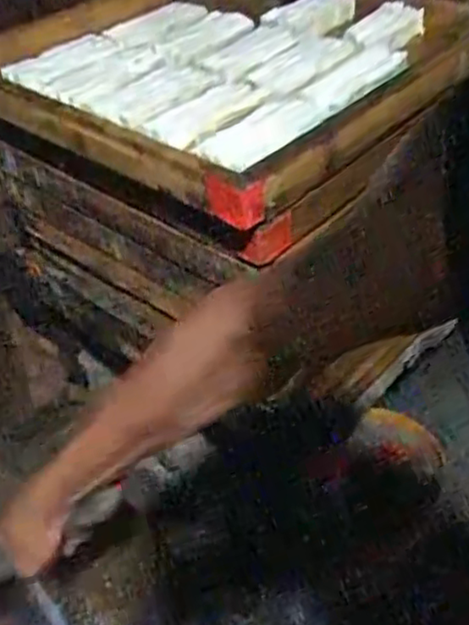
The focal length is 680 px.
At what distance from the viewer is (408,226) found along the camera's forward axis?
79.6 centimetres

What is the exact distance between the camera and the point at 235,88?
91.5 centimetres

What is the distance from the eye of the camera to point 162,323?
1.005 m

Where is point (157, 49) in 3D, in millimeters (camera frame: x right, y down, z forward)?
(-113, -382, 982)

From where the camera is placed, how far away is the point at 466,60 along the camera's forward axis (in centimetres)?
98.9

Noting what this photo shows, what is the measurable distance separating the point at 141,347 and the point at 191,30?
50.1 centimetres

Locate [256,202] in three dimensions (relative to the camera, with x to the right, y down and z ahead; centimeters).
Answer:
(2.3, -11.4, 70.1)

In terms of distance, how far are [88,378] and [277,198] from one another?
561mm

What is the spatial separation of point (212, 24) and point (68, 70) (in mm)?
254

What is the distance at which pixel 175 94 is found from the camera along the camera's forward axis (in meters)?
0.879

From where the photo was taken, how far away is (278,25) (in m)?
1.082

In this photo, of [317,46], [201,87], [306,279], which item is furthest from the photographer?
[317,46]

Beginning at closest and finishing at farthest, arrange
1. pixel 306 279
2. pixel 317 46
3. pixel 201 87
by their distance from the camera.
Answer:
pixel 306 279
pixel 201 87
pixel 317 46

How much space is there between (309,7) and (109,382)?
0.708 m

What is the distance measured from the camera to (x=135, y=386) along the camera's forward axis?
1145 millimetres

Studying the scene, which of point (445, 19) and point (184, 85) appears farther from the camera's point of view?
point (445, 19)

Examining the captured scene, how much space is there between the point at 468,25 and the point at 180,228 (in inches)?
24.42

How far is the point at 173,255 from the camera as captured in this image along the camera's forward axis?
33.81 inches

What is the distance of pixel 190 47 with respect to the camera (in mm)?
992

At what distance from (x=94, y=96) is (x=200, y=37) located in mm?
214

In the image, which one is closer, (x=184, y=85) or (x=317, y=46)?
(x=184, y=85)

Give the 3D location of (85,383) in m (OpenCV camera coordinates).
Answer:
(-0.246, 0.117, 1.119)
